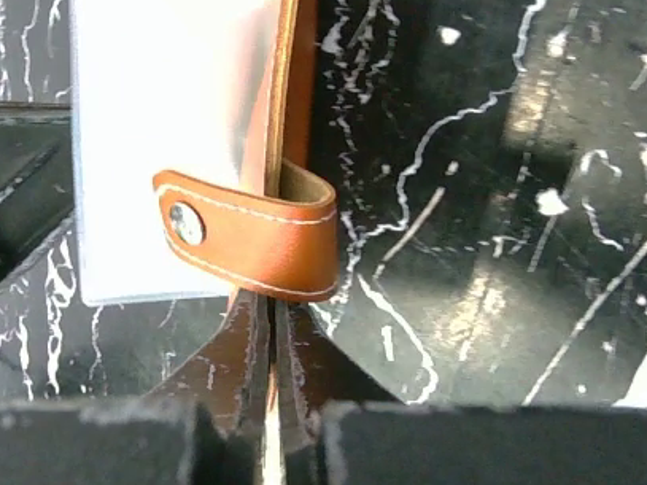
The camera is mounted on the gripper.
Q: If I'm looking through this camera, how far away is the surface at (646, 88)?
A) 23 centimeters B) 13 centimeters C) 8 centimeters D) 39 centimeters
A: B
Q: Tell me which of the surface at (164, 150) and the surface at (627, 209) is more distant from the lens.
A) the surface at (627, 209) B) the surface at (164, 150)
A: B
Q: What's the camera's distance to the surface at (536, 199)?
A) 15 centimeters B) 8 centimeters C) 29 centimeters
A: A
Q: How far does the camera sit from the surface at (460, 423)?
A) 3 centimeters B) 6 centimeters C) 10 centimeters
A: A
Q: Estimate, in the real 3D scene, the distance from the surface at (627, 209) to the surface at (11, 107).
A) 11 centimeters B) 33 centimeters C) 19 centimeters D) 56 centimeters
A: C
